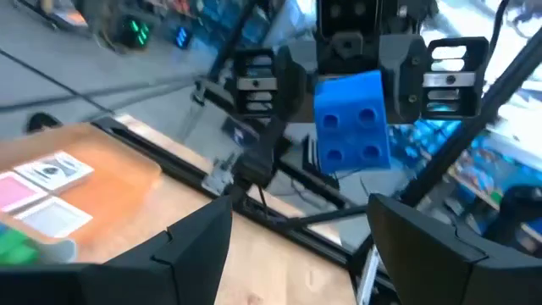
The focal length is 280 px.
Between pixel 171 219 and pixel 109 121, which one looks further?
pixel 109 121

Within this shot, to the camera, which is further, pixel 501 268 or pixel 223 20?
pixel 223 20

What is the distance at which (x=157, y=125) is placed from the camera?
2.660 meters

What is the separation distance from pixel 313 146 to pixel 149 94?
2.674 m

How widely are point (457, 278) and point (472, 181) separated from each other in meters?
4.772

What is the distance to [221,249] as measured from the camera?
0.092 meters

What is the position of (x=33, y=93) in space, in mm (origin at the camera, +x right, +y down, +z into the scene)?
(-1821, -469, 2062)

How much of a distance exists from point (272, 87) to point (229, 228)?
15.1 centimetres

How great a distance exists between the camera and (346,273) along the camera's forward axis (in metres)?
0.694

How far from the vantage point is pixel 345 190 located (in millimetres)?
1009

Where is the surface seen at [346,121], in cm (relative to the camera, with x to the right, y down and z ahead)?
(3.2, -1.5, 12.1)

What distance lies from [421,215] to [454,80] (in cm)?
15.7

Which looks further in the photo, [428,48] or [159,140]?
[159,140]

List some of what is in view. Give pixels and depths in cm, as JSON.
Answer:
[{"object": "blue brick", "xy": [351, 119], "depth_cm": 12.1}]

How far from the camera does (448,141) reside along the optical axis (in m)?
0.591

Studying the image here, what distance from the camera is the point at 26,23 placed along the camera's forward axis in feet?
9.987

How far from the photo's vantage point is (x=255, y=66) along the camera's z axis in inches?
9.21

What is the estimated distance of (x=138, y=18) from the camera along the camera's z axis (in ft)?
13.664
